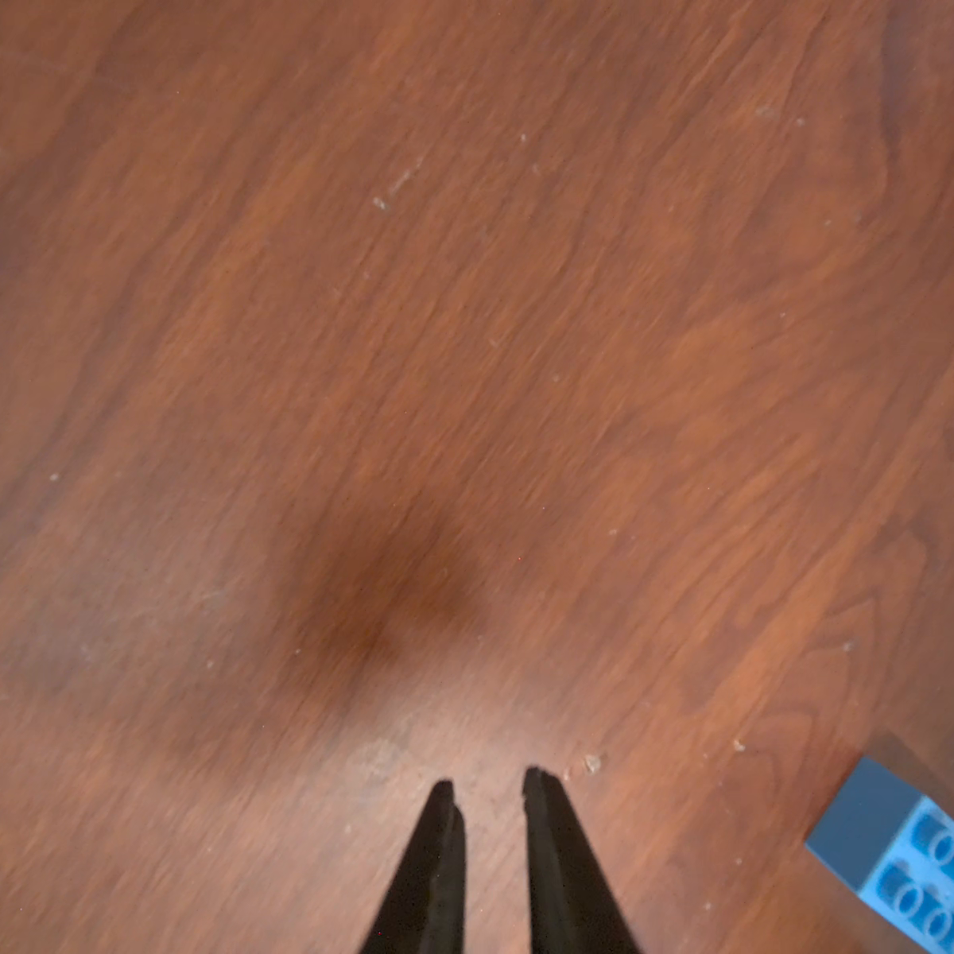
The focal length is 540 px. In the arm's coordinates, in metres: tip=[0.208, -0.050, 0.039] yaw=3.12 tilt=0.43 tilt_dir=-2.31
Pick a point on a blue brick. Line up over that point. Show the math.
Blue brick: at (886, 839)
Spot straight below the gripper: (469, 701)
Error right in the picture ~ 0.111 m
Error up in the picture ~ -0.048 m
Picture right, in the arm's axes = (cos(yaw), sin(yaw)) = (cos(3.12), sin(3.12)) = (-1.000, 0.022)
Picture up, in the arm's axes = (-sin(yaw), cos(yaw)) = (-0.022, -1.000)
Move = error right * picture right + error up * picture up = 0.111 * (-1.000, 0.022) + (-0.048) * (-0.022, -1.000) = (-0.110, 0.050) m
Goal = tip + move = (0.208, -0.050) + (-0.110, 0.050) = (0.098, 0.000) m
Distance to move = sqrt((-0.110)**2 + 0.050**2) = 0.121 m
Lined up already (within 0.02 m)? 0.121 >= 0.02, so no
